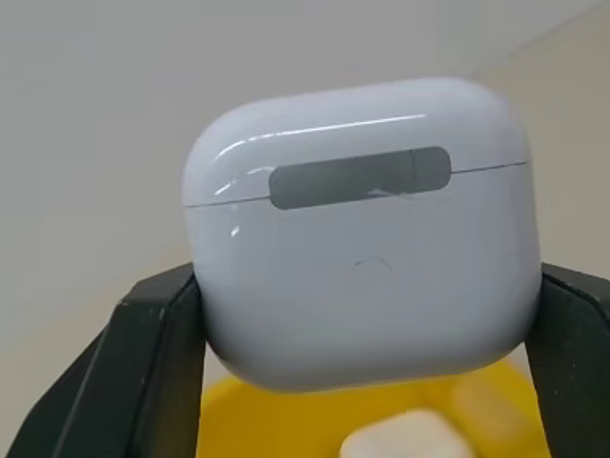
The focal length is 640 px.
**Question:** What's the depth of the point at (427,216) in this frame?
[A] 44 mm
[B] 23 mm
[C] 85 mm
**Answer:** C

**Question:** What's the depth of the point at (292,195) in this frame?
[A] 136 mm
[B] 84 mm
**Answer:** B

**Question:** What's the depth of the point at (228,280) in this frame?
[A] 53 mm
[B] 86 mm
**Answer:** B

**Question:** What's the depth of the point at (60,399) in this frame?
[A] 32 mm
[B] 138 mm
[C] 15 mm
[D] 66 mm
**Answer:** D

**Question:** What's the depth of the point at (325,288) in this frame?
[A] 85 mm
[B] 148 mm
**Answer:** A

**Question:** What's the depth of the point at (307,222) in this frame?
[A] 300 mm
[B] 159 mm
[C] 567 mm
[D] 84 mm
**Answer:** D

